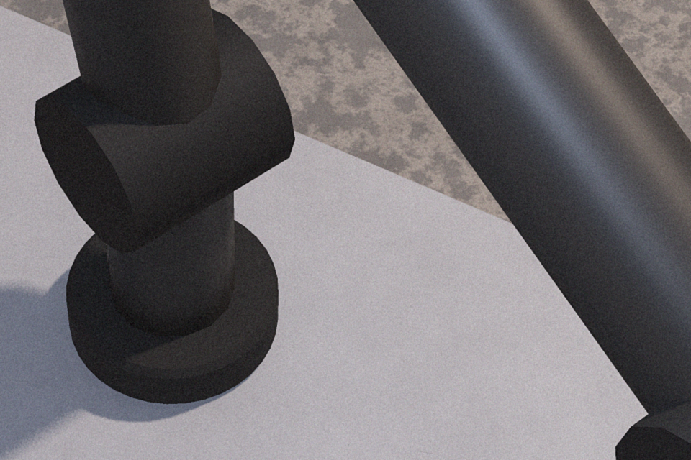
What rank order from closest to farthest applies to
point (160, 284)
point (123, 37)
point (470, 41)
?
point (470, 41)
point (123, 37)
point (160, 284)

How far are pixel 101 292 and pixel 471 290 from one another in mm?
220

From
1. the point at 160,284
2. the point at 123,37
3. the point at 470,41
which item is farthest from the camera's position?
the point at 160,284

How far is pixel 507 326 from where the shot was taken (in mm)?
1330

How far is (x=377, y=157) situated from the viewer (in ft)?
7.787

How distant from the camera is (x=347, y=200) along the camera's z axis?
1.381 m

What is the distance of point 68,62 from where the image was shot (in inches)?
56.62

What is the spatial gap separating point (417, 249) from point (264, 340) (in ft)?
0.410

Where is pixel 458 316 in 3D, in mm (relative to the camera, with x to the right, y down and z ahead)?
(67, 51, 1333)

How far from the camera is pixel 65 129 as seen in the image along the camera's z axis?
1.150 m

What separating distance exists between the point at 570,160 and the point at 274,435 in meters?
0.506

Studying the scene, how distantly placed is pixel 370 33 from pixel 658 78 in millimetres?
318

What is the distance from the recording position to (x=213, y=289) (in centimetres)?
125.6

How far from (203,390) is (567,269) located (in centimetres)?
49.1

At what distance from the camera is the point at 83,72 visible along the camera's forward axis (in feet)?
3.715

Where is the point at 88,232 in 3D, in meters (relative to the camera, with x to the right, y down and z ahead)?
(-0.155, 0.002, 1.360)

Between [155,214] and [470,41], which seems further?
[155,214]

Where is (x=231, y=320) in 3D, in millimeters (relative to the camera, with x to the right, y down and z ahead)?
(-65, 51, 1285)

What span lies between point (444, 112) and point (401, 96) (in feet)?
5.211

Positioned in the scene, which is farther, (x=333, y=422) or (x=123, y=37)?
(x=333, y=422)

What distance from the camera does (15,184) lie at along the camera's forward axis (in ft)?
4.527

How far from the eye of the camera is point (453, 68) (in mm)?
824
